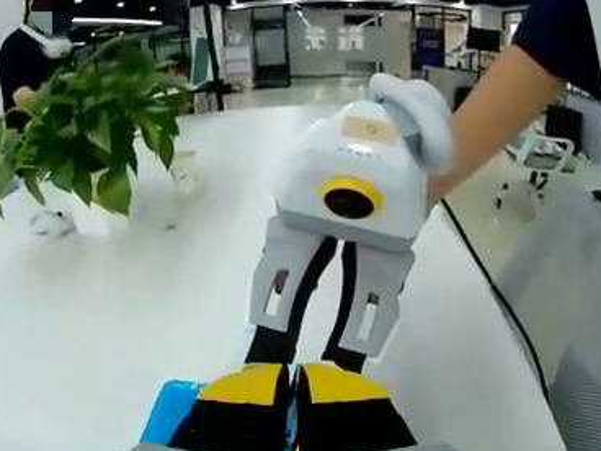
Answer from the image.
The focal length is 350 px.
Find the distance between the green plant near 95,126 and the camera. [centimeters] Answer in JSON.
Answer:
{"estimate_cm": 40.4}
Pixel 237,23 vs pixel 516,342: how much deeper into the scene is the first? [centimeters] Answer in JSON.
Answer:
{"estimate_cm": 465.5}
Compute the norm of the vector from the green plant near 95,126 to pixel 324,180. [centimeters] Answer in JSON.
Answer:
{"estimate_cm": 40.3}
Depth to pixel 356,20, please. [centimeters] Answer in JSON.
Answer:
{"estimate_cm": 492.0}
